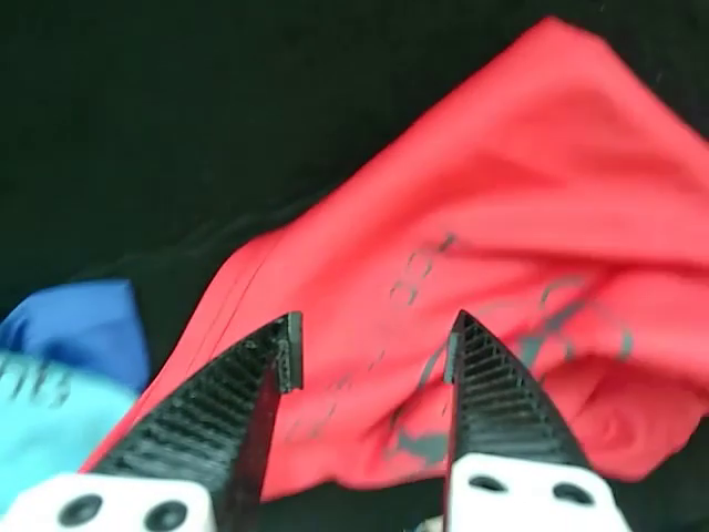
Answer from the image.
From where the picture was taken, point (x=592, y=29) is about eight inches away.
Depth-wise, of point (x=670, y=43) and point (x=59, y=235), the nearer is point (x=670, y=43).
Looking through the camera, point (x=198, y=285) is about ten inches away.
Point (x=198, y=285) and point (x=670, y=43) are nine inches apart.
